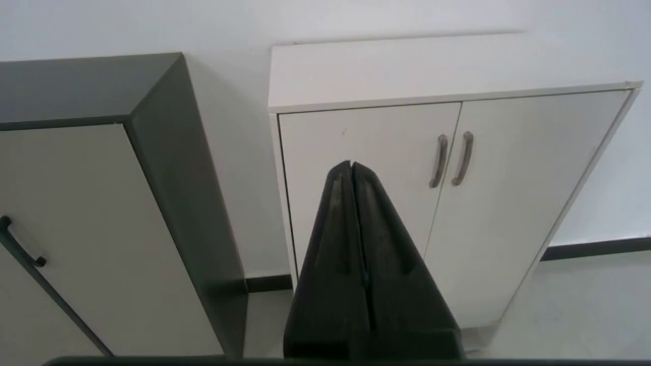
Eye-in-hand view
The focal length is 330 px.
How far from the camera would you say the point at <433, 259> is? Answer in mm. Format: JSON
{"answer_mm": 757}
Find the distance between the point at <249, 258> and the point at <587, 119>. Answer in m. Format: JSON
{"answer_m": 1.014}
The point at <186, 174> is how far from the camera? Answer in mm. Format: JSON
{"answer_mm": 705}
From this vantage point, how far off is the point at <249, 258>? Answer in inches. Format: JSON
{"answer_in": 46.4}
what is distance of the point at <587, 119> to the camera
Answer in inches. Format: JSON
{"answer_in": 22.3}
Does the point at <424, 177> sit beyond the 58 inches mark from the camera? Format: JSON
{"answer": false}
